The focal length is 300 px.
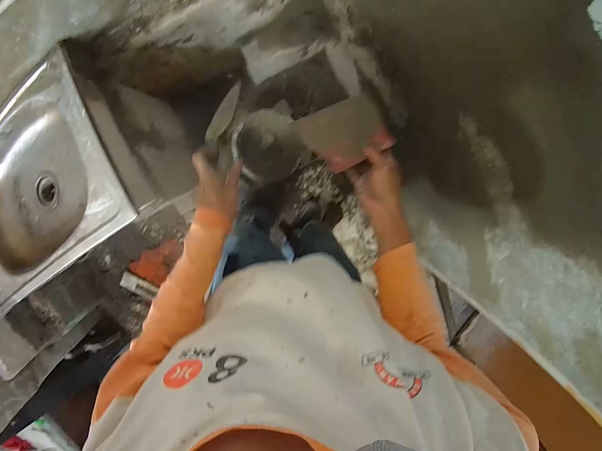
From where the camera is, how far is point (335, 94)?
129.1 centimetres

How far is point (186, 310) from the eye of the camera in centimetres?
41.5

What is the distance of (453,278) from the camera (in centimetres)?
97.5

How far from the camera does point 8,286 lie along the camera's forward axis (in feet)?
1.63

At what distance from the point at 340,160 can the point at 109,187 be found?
441mm

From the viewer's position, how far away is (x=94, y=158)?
1.581 feet

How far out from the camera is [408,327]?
1.411 ft

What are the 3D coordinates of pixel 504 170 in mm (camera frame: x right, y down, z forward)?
(384, -99, 469)

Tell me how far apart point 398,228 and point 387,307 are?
0.13 metres

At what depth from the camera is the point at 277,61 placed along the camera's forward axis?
1.01 metres

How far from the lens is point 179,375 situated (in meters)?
0.26

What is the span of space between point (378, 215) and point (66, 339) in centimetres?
149.3

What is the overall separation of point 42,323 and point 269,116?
1.35 meters

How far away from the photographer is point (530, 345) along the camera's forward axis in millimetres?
562

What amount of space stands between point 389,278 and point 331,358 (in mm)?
255

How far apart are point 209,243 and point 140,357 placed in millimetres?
202

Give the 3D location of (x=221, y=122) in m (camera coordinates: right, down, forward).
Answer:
(-0.145, -0.193, 0.532)

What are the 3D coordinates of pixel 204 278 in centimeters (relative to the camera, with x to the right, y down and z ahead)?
(-14.5, 8.1, 43.9)
